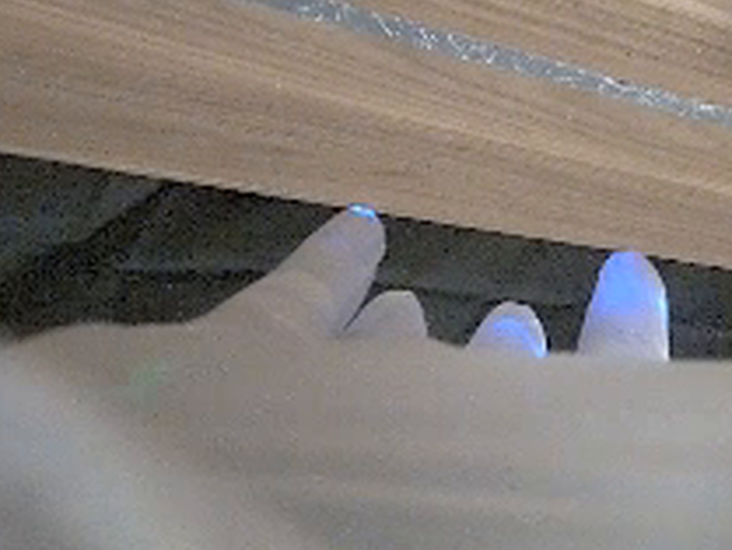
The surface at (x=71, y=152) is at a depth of 54.9 cm.
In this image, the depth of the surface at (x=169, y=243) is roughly 58.5 cm.
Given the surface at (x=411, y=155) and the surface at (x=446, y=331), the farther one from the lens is the surface at (x=446, y=331).
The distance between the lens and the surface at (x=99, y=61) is 42.8 cm.
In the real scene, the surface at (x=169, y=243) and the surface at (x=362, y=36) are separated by 25.7 cm, point to point.
